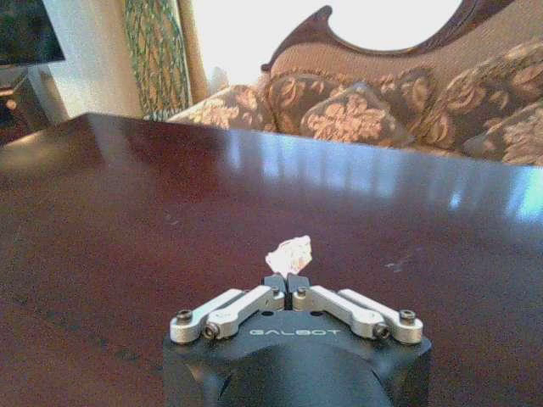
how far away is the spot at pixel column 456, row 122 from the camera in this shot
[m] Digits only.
1.21

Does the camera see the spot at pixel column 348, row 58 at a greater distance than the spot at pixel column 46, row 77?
no

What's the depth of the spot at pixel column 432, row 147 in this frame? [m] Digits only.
1.28

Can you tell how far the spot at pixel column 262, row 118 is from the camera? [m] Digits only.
1.46

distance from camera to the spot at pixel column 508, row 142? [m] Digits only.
1.05

